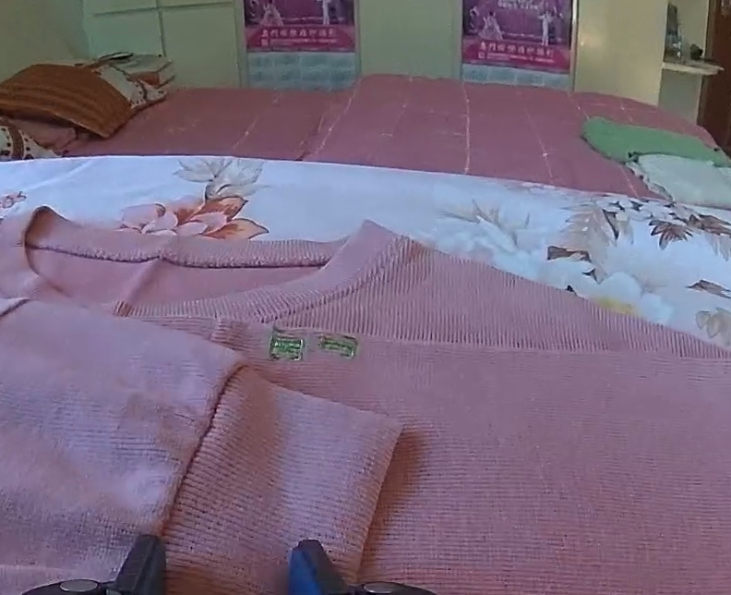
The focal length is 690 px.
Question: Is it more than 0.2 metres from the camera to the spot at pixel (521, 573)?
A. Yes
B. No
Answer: B

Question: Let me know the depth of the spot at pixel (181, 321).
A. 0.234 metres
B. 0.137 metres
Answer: A

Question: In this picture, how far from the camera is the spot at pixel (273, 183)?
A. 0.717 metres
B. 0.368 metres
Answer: B

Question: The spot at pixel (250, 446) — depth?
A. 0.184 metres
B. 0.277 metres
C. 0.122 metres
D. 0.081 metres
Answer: A

